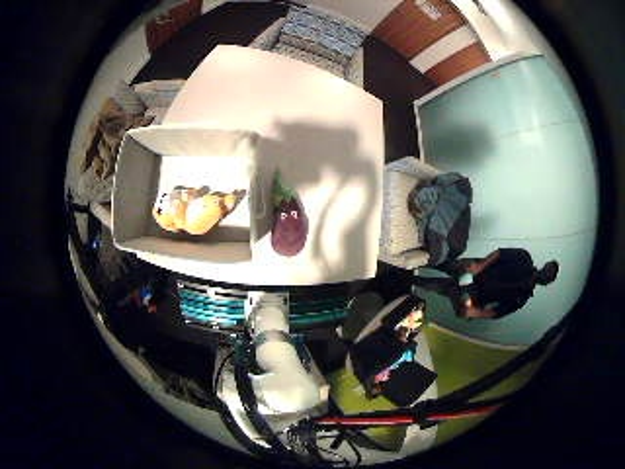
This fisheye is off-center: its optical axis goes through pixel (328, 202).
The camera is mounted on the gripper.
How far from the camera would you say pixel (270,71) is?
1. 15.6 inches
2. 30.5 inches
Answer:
1
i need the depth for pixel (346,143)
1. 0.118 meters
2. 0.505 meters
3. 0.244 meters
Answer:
2
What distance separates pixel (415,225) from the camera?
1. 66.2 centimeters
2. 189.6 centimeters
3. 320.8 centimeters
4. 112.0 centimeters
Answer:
4
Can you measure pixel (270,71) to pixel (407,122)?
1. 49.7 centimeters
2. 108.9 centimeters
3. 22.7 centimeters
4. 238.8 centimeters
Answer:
4
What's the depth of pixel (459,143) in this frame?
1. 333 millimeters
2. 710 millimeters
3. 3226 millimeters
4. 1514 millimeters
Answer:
4
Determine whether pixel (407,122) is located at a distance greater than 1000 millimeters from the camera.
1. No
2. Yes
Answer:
2
